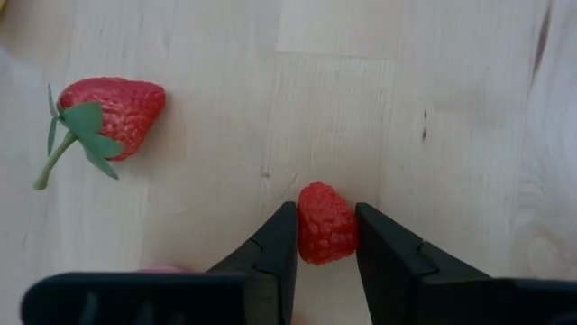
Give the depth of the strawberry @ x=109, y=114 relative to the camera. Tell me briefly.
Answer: Depth: 10.1 centimeters.
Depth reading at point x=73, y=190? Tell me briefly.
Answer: About 13.1 centimeters.
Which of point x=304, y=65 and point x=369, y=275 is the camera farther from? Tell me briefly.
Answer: Point x=304, y=65 is the more distant one.
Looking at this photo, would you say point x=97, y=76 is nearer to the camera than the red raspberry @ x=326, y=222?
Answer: No
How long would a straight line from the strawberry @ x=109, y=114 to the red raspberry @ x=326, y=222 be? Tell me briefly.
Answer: Roughly 8.4 centimeters in a straight line.
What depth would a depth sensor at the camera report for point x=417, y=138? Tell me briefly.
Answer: Close to 11.8 centimeters.
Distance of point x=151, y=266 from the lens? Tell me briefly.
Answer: About 12.6 centimeters.
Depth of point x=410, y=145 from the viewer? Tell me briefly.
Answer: Around 11.8 centimeters.
